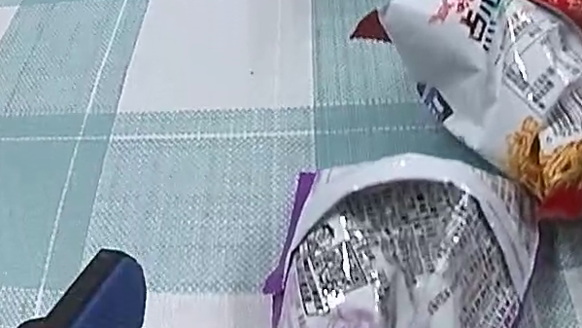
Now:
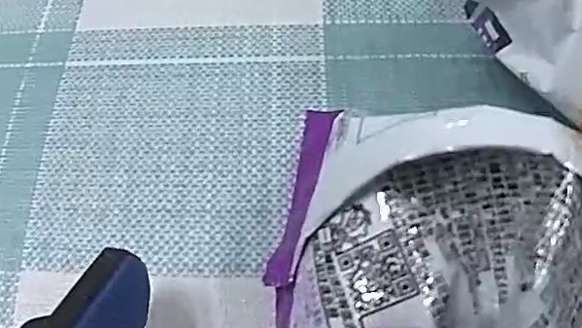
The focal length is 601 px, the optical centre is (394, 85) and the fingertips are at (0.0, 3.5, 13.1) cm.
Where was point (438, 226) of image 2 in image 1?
[383, 240]
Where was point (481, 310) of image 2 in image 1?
[415, 300]
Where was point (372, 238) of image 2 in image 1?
[335, 246]
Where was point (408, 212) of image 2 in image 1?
[360, 229]
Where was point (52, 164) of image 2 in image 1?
[102, 213]
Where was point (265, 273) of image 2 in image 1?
[265, 286]
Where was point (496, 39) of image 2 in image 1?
[442, 111]
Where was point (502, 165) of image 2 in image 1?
[425, 195]
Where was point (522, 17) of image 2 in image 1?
[458, 92]
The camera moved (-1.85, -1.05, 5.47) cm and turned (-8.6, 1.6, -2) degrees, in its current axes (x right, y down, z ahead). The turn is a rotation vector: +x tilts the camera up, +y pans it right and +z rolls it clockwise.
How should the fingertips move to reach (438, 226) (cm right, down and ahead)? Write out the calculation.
Same point in image 1: (383, 240)
Lens distortion: small
Corrected for the turn = (383, 240) rotated by (8.6, -1.6, 2) degrees = (363, 146)
Parallax in y = 146 - 226 = -80 px
Pixels from centre = 146 - 85 = 61 px
Depth = (focal length × move down - pixels from centre × move ahead) / parallax = (601 × (-1.05) - 61 × 5.47) / (-80) = (-631.05 - 333.67) / (-80) = -964.72 / (-80) = 12.1 cm
Right of the camera = (x - centre x) × depth / focal length = (438 - 394) × 12.1 / 601 = 0.9 cm
Down from the camera = (y - centre y) × depth / focal length = (226 - 85) × 12.1 / 601 = 2.8 cm
Offset = (right, down, depth) - fingertips = (0.9, 2.8, 12.1) - (0.0, 3.5, 13.1) = (0.9, -0.7, -1.0) cm
Between the fingers? yes
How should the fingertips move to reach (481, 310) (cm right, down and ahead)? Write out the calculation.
Same point in image 1: (415, 300)
Lens distortion: large, but it has little effect on this depth
Corrected for the turn = (415, 300) rotated by (8.6, -1.6, 2) degrees = (392, 203)
Parallax in y = 203 - 310 = -107 px
Pixels from centre = 203 - 85 = 118 px
Depth = (focal length × move down - pixels from centre × move ahead) / parallax = (601 × (-1.05) - 118 × 5.47) / (-107) = (-631.05 - 645.46) / (-107) = -1276.51 / (-107) = 11.9 cm
Right of the camera ≈ 1.8 cm
Down from the camera ≈ 4.8 cm
Offset = (right, down, depth) - fingertips = (1.8, 4.8, 11.9) - (0.0, 3.5, 13.1) = (1.8, 1.3, -1.2) cm
Between the fingers? yes
